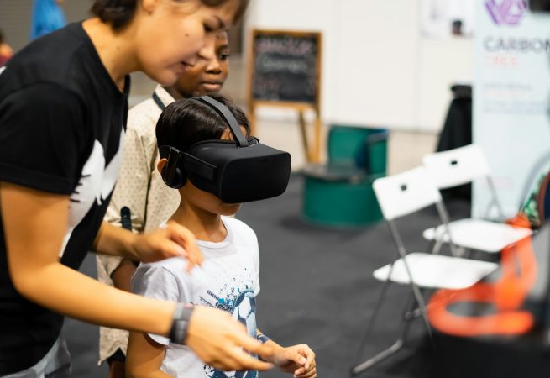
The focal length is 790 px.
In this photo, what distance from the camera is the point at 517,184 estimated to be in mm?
4921

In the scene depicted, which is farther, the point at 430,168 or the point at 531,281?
the point at 430,168

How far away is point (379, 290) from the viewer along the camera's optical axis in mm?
4398

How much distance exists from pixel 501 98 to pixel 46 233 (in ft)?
13.9

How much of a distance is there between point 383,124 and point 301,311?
555 centimetres

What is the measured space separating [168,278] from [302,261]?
11.4 ft

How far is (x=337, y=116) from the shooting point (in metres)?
9.61

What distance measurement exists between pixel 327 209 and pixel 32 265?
458cm

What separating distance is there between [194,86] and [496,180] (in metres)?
3.45

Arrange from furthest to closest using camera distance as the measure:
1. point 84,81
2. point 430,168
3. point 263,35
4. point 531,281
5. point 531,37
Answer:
point 263,35 → point 531,37 → point 430,168 → point 84,81 → point 531,281

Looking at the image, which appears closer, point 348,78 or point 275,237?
point 275,237

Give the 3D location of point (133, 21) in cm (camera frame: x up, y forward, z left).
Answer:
(24, 111, 20)

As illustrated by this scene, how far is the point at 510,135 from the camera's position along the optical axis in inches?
193

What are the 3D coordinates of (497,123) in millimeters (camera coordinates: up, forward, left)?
(412, 4912, -1391)

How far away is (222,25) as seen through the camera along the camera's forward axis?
1.12 meters

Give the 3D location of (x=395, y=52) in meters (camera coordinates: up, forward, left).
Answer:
(1.56, 9.03, -1.39)

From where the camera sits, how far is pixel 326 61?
953 cm

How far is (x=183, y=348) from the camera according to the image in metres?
1.47

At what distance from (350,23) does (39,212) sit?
28.2 ft

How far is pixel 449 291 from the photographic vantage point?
3498 millimetres

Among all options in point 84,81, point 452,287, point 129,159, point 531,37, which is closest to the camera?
point 84,81

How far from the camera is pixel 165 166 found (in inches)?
57.5
